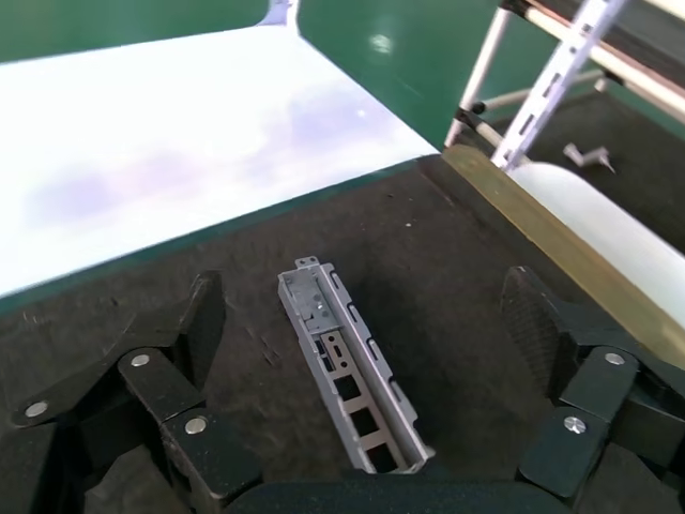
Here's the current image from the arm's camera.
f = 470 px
Depth to the surface at (282, 433), please. A rough figure will do. Say it as you would aloud.
twenty-three centimetres
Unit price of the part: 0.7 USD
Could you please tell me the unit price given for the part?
The unit price given for the part is 0.7 USD.
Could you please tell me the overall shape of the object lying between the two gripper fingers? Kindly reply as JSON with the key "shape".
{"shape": "long, narrow rectangle"}
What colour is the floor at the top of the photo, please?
The floor at the top of the photo is green.
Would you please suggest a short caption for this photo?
Slotted part between gripper fingers
